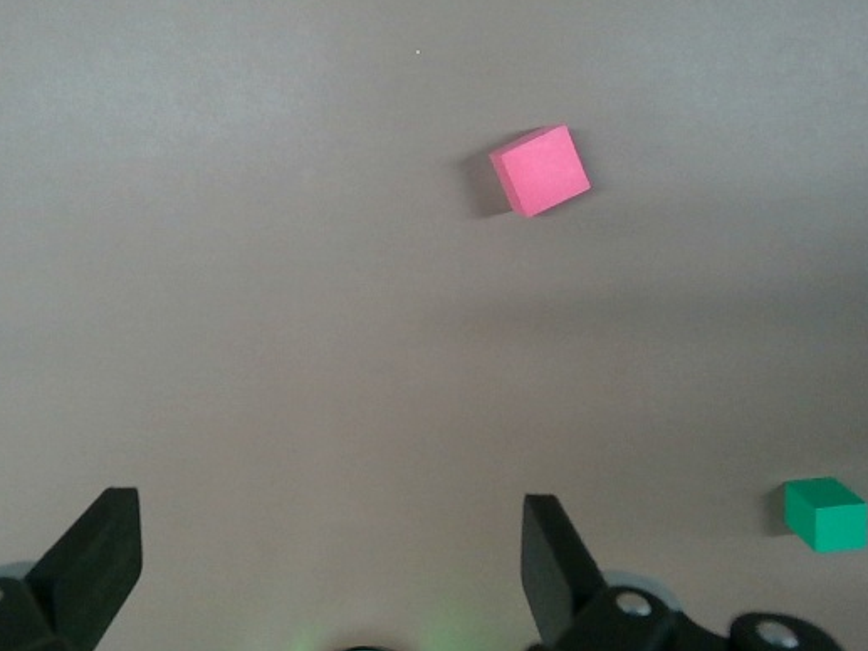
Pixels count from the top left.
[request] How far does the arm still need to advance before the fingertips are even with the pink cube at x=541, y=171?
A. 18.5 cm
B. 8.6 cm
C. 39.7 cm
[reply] C
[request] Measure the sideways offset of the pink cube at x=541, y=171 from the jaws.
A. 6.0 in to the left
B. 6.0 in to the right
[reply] B
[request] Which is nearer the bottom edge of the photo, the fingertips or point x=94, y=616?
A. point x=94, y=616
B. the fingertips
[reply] A
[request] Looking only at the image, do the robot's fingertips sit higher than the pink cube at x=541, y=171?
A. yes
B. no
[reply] B
